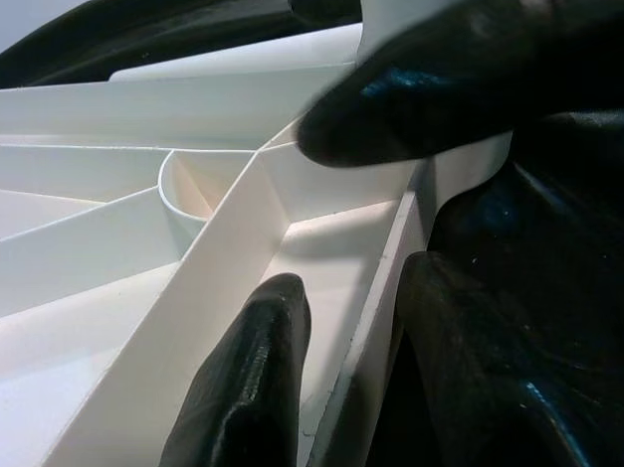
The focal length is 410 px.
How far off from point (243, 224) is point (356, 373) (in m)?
0.077

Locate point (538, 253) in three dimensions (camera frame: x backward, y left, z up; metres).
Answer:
(-0.116, -0.066, -0.006)

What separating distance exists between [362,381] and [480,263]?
6.1cm

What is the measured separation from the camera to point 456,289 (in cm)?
7.5

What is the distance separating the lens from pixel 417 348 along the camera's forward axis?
0.083m

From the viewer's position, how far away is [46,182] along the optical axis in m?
0.223

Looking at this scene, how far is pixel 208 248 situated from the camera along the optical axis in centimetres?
12.4

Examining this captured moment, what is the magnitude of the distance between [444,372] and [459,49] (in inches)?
2.45

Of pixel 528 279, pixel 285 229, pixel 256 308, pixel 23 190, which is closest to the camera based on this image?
pixel 256 308

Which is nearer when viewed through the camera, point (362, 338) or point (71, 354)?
point (362, 338)

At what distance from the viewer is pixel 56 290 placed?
0.554 feet

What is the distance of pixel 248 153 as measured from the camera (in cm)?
14.9

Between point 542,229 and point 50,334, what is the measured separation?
182 mm

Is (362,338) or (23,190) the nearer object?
(362,338)

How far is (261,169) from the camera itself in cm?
14.5

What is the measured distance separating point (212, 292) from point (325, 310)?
0.035 m

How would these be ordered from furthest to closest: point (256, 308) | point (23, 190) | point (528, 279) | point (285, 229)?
point (23, 190) → point (285, 229) → point (528, 279) → point (256, 308)

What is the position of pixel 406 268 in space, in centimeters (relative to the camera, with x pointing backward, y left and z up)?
(-9.3, -2.2, -0.8)

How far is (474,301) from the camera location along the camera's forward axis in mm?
72

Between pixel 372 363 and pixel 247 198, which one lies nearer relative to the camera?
pixel 372 363

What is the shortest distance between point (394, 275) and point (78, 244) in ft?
0.405

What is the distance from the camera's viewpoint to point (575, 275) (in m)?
0.108

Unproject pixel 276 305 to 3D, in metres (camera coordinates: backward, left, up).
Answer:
(-0.077, 0.007, -0.014)
